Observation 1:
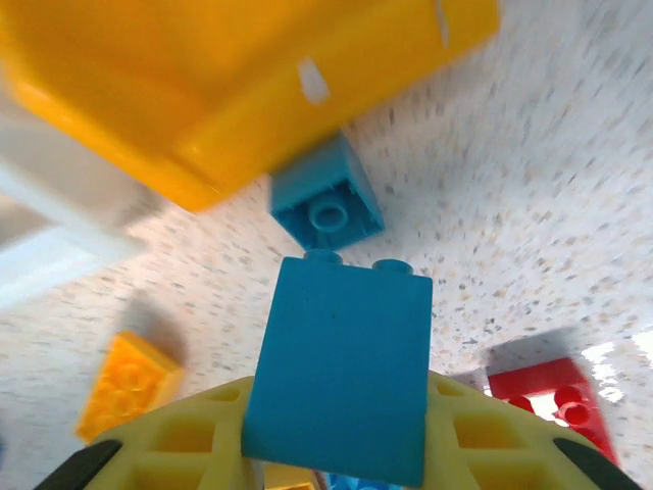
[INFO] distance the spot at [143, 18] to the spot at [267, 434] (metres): 0.167
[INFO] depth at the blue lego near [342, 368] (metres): 0.077
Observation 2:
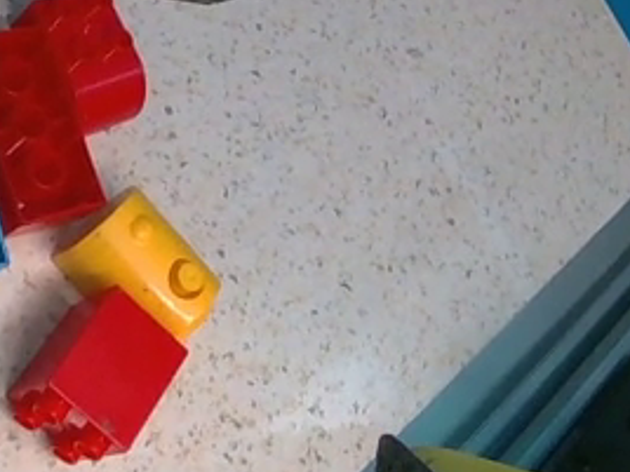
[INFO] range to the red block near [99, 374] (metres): 0.261
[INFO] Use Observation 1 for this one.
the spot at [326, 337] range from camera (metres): 0.080
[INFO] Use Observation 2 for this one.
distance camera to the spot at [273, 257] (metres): 0.356
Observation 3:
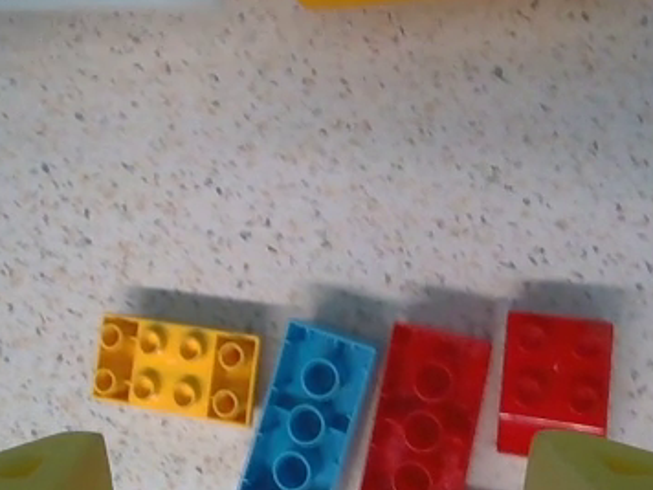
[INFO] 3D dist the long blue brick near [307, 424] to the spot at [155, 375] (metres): 0.058
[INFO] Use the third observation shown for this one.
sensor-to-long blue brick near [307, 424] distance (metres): 0.244
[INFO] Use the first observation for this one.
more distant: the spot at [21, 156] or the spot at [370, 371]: spot at [21, 156]
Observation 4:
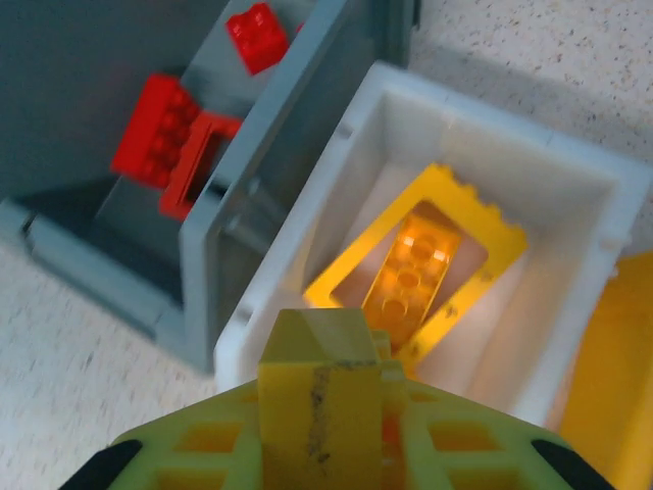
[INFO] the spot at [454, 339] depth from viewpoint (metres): 0.221
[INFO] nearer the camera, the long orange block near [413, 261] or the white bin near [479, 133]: white bin
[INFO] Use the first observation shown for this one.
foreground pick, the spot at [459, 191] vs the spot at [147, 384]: spot at [459, 191]
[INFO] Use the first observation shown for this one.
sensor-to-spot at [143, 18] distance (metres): 0.159
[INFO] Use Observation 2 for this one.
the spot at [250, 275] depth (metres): 0.346
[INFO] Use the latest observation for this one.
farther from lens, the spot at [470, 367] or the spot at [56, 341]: spot at [56, 341]
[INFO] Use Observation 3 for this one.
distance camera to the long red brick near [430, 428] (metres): 0.231
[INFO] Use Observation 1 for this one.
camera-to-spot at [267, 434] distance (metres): 0.068
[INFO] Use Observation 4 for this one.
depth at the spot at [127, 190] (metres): 0.267
